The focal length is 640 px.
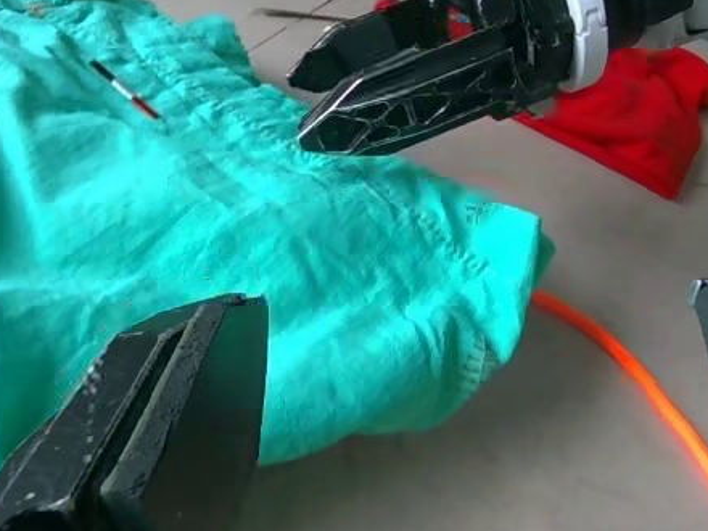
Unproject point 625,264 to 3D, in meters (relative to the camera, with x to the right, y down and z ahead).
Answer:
(0.134, -0.001, 0.303)

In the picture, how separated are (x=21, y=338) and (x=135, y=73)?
0.145 meters

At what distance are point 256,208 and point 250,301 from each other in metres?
0.113

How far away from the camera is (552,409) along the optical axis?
0.230 meters

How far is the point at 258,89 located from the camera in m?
0.277

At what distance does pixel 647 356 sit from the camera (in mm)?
258

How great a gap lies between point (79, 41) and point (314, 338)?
0.589 ft

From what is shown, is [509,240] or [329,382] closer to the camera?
[329,382]

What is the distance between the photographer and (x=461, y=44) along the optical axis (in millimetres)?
203

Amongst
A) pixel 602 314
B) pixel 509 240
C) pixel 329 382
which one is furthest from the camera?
pixel 602 314

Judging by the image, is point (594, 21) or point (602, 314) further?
point (602, 314)

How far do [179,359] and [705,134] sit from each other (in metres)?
0.454

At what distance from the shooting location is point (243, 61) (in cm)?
31.5

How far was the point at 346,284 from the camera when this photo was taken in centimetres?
20.1

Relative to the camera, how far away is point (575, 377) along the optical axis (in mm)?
243

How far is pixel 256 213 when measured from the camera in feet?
0.660

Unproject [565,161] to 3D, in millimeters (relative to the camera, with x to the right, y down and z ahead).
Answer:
(125, -61, 365)

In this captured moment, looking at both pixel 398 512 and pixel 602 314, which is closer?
pixel 398 512

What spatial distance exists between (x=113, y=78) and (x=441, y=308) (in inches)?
6.40

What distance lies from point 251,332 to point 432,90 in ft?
0.444

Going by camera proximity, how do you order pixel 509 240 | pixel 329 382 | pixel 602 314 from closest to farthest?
pixel 329 382, pixel 509 240, pixel 602 314

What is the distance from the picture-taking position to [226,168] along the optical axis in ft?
0.732

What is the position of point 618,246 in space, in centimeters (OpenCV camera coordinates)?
(13.5, -1.0, 31.3)
